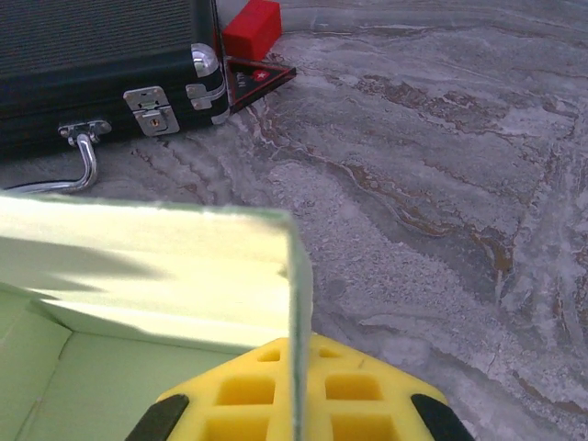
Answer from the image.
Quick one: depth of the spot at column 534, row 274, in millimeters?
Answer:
~209 mm
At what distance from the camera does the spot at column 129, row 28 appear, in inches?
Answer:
~9.9 in
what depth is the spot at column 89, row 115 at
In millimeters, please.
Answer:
~247 mm
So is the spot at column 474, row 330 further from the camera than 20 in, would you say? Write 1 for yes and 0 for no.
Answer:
0
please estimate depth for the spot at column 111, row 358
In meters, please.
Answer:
~0.187 m
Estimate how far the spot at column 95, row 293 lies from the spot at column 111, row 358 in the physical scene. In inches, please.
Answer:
~2.6 in
